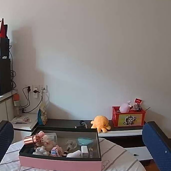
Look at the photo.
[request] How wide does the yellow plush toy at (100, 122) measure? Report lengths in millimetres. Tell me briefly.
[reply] Width-wise, the yellow plush toy at (100, 122) comes in at 180 mm.
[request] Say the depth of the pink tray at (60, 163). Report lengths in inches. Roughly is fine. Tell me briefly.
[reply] The camera sees the pink tray at (60, 163) at a depth of 18 in.
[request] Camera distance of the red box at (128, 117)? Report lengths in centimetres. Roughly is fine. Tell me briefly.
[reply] Measured from the camera, the red box at (128, 117) is 147 cm away.
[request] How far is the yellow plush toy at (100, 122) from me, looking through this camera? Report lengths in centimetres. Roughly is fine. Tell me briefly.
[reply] Looking through the camera, the yellow plush toy at (100, 122) is about 141 cm away.
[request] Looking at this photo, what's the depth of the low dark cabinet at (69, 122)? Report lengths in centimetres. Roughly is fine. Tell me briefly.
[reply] From the viewpoint of this photo, the low dark cabinet at (69, 122) is 161 cm away.
